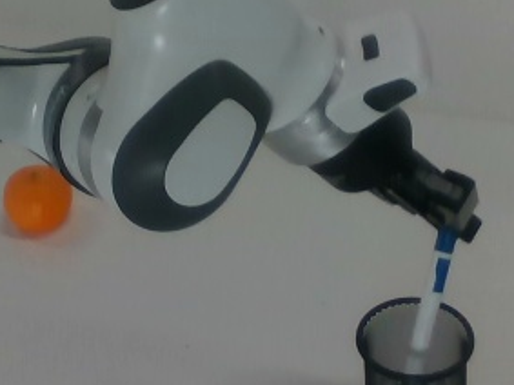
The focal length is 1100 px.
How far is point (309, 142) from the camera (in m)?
0.714
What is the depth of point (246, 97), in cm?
65.7
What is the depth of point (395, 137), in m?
0.748
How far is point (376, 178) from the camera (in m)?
0.754
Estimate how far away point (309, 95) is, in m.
0.691
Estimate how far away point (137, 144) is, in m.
0.640
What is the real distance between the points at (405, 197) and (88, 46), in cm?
25.1
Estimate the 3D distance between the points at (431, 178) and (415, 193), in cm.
2.0
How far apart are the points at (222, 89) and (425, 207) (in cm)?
23.5
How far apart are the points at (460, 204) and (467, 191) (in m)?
0.011
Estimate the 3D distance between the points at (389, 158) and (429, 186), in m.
0.039
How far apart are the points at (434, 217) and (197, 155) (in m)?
0.249
